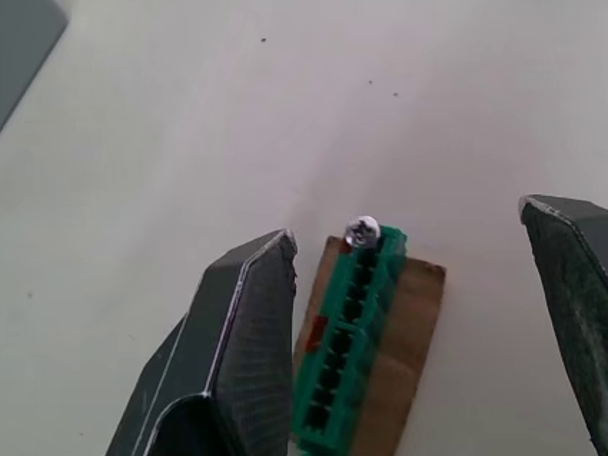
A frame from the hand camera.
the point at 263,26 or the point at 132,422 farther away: the point at 263,26
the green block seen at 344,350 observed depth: 107 millimetres
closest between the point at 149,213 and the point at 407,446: the point at 407,446
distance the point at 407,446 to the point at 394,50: 94 millimetres
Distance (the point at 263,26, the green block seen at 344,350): 92 millimetres
